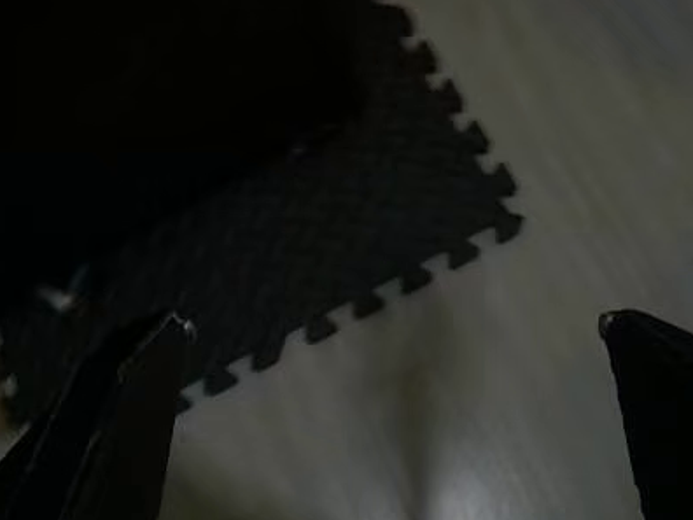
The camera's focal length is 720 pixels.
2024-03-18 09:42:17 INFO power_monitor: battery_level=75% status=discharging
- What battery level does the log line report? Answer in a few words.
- 75%
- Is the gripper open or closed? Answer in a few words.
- Open, fingers wide apart
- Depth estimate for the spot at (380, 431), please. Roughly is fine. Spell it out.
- Seventy centimetres
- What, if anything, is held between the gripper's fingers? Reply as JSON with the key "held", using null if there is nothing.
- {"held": null}
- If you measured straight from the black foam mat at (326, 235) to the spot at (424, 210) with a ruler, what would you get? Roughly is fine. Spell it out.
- Ten centimetres
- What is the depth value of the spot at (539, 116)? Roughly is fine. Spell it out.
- Seventy-six centimetres
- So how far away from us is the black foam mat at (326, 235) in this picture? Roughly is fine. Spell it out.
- Seventy-five centimetres
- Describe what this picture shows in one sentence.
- A dim view between two dark gripper fingers shows a black mat with interlocking puzzle-style edges lying on a pale floor, with the upper left in deep shadow.
